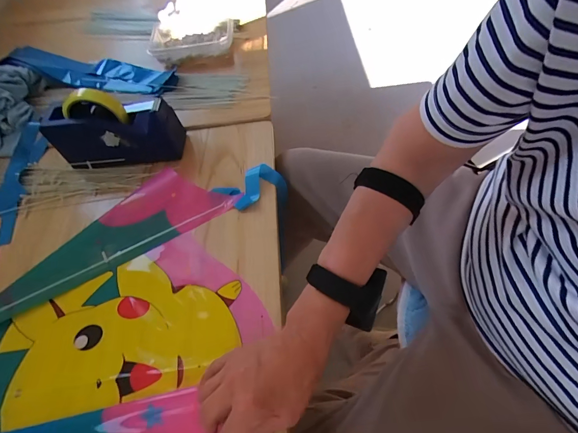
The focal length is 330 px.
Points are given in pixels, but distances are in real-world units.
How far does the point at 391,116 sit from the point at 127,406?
1.399 metres

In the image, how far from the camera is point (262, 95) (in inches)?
24.95

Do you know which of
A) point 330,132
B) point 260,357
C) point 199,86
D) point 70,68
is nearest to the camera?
point 260,357

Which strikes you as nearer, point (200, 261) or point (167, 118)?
point (200, 261)

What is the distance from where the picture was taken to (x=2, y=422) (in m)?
0.375

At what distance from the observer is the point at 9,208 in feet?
1.796

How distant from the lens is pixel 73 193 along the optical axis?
1.811 ft

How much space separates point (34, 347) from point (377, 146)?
1.389 m

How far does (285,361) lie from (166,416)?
0.566ft

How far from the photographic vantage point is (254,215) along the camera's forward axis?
507mm

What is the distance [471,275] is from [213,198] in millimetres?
368

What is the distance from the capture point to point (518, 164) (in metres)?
0.282

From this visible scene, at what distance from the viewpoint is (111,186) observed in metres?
0.553

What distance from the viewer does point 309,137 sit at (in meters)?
1.384

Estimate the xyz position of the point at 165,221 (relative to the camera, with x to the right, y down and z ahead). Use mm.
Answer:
(-190, 8, 503)

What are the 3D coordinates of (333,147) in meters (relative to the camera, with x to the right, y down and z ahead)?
(0.198, -0.307, 1.452)

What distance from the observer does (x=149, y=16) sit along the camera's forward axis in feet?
2.690

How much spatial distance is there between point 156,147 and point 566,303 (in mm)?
560

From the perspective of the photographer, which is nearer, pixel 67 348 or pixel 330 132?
pixel 67 348

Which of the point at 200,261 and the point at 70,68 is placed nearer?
the point at 200,261

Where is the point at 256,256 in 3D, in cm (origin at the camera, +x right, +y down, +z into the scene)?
(-4.7, 5.8, 47.1)

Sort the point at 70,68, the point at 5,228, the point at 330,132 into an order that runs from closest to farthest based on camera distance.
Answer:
the point at 5,228 → the point at 70,68 → the point at 330,132

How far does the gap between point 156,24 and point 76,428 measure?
32.81 inches
